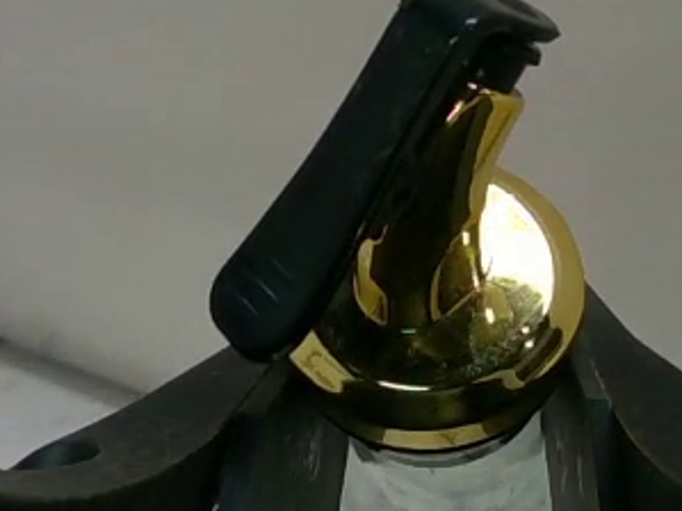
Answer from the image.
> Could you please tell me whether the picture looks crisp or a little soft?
The picture looks a little soft, with fine details slightly blurred.
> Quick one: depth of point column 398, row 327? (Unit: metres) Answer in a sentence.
Point column 398, row 327 sits 0.098 m from the camera.
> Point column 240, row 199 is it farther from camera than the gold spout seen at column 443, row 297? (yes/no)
yes
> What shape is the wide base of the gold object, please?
Rounded, like a dome
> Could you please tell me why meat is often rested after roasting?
Resting lets the juices settle back through the meat, so less is lost when it is carved.
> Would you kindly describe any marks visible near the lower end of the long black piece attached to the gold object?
There are a few faint, short lines near its lower end.
